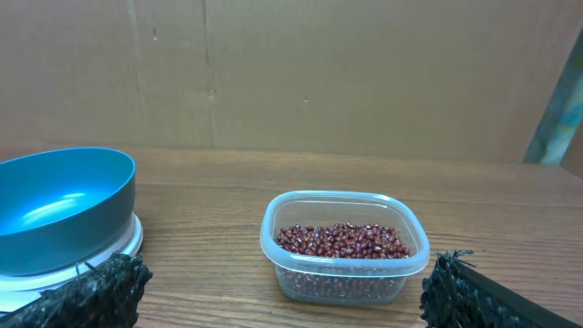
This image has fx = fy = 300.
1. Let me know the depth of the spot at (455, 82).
About 567 millimetres.
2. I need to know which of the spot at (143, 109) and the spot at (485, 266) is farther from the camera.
I think the spot at (143, 109).
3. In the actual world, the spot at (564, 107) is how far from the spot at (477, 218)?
Somewhere around 358 millimetres.
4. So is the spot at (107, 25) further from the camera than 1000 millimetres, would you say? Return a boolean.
False
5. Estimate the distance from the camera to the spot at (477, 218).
It's 435 millimetres away.
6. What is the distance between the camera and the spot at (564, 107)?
That's 579 millimetres.
